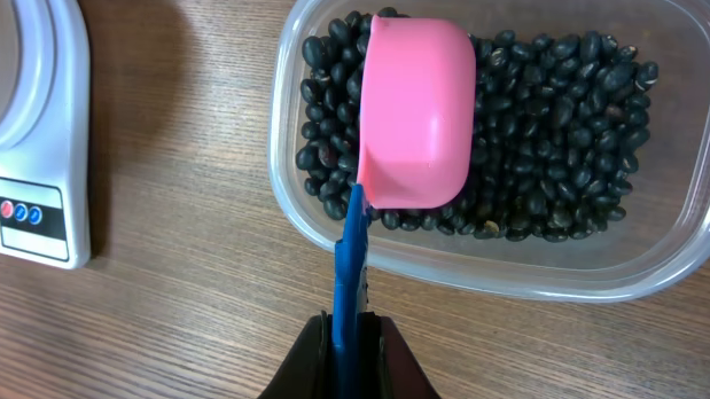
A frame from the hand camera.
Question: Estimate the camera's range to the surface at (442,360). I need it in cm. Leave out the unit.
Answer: 21.8

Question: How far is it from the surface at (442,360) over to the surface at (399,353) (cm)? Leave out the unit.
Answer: 16.4

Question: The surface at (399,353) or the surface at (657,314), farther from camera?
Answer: surface at (657,314)

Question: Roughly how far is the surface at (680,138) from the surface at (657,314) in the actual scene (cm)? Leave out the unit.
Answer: 8.8

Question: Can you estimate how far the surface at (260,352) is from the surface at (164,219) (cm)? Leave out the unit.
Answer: 11.3

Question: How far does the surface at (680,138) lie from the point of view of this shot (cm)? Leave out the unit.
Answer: 17.7

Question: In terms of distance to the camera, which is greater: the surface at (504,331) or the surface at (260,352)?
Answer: surface at (260,352)

